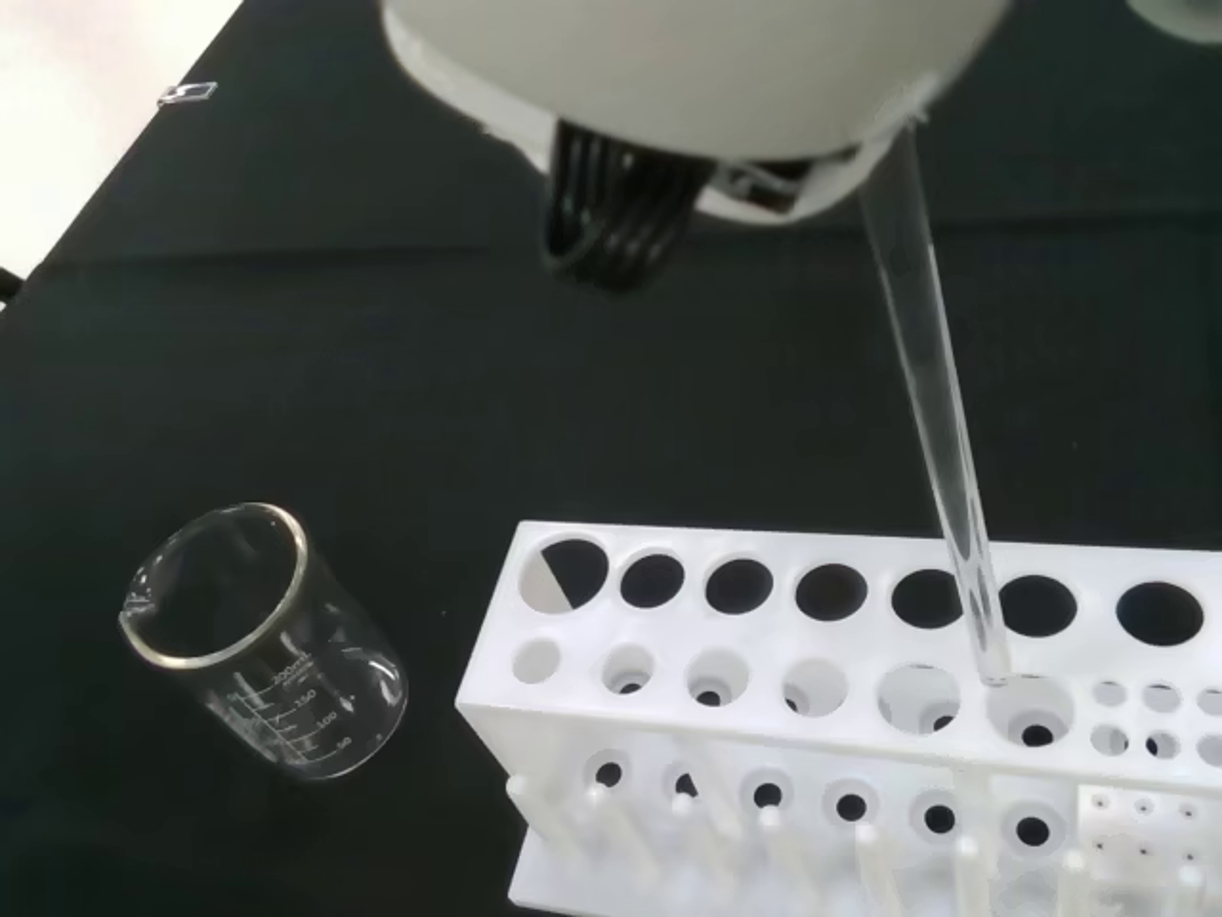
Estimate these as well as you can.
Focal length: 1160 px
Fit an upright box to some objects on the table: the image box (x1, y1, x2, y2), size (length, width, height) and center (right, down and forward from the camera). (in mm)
1. glass beaker: [118, 504, 407, 779]; [74, 66, 99]; [-130, 74, 457] mm

